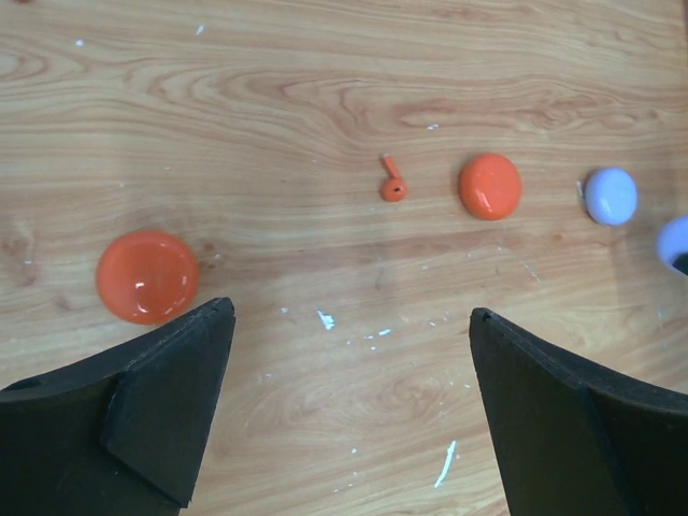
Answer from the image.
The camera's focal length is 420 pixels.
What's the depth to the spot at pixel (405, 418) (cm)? Its depth is about 28.5 cm.
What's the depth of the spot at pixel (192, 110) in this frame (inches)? It's roughly 9.6 in from the lens.
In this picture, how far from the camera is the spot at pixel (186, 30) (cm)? Depth: 24.4 cm.
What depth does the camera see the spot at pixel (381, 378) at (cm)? It's roughly 28.0 cm from the lens.
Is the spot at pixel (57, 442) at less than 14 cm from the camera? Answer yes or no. Yes
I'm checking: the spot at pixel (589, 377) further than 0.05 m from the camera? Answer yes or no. Yes
